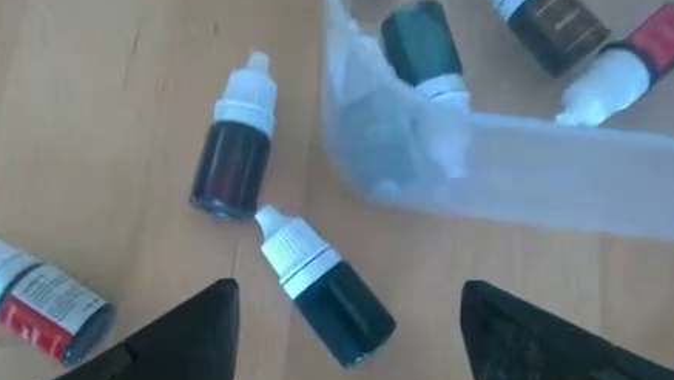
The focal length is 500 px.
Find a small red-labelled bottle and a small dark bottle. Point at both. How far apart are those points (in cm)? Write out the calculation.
Small red-labelled bottle: pixel (636, 61), depth ~ 14.0 cm
Small dark bottle: pixel (238, 138), depth ~ 13.6 cm
Gap across the image ~ 11.5 cm
Depth gap = 14.0 - 13.6 = 0.4 cm
Straight-line distance = sqrt(gap across the image**2 + depth gap**2) = sqrt(11.5**2 + 0.4**2) = 11.5 cm
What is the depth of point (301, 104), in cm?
15.5
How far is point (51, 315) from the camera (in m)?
0.123
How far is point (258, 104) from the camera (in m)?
0.139
